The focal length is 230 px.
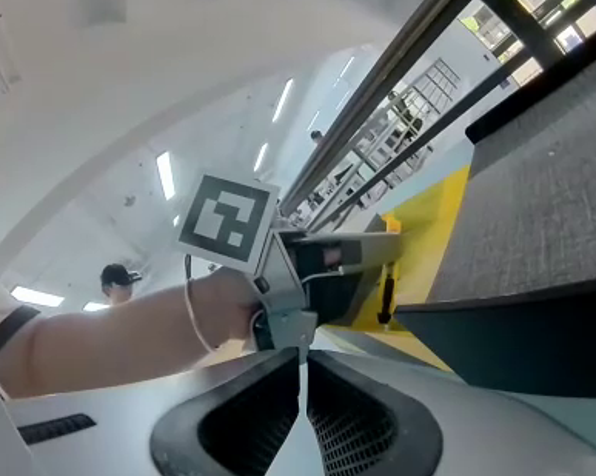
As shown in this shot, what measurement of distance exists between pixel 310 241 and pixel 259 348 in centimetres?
9.0

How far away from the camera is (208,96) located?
1.760 metres

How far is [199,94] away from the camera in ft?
5.418

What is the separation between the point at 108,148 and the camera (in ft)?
4.064

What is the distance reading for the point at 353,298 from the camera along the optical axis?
0.791ft

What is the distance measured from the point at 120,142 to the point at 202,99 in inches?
30.56

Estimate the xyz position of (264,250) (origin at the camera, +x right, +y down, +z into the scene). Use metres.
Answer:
(-0.021, 0.008, 0.144)

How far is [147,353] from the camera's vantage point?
0.546 feet

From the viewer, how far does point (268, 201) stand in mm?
147

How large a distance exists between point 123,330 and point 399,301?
0.257 meters

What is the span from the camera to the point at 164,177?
3233mm

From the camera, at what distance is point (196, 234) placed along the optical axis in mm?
141

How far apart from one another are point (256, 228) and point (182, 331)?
10.7cm

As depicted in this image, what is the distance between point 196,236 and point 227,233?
0.066 feet

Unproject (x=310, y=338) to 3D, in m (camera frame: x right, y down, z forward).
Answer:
(0.009, 0.074, 0.164)

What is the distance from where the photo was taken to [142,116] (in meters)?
1.378

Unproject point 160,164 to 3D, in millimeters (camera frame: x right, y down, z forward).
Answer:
(-1964, -1050, 2985)
